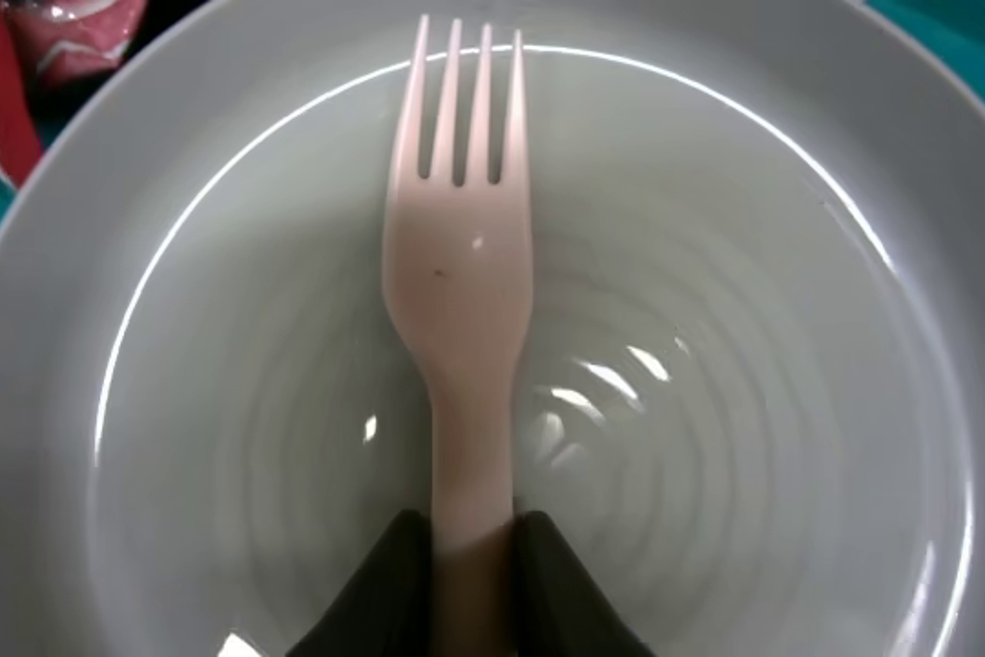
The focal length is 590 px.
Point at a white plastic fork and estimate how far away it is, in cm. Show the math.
Location: (458, 218)
Edge pixels: (400, 336), (524, 336)
Size in the image = 524 − 400 = 124 px
Actual size ≈ 2.1 cm
Depth = focal length × actual size / size in the image = 590 × 2.1 / 124 = 10.0 cm
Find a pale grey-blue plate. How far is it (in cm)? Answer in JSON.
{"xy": [767, 365], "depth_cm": 10.8}
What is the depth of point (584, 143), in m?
0.108
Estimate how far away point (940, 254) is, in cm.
10.5
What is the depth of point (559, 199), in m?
0.107
